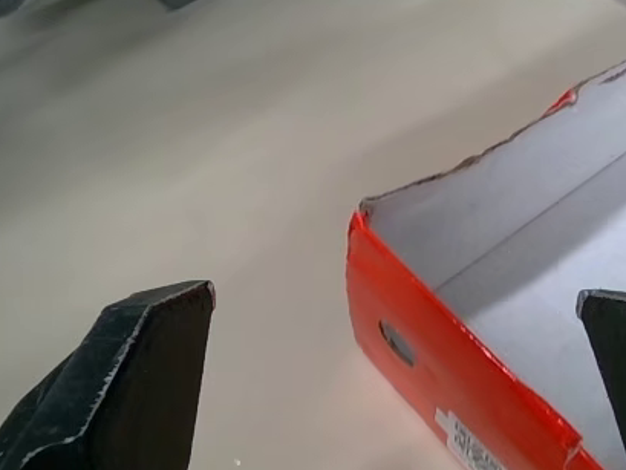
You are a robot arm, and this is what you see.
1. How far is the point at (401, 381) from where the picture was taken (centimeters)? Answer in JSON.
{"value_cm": 19.1}
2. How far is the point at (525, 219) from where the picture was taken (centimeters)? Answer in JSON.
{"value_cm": 23.3}
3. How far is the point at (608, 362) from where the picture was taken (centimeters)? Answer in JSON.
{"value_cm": 9.1}
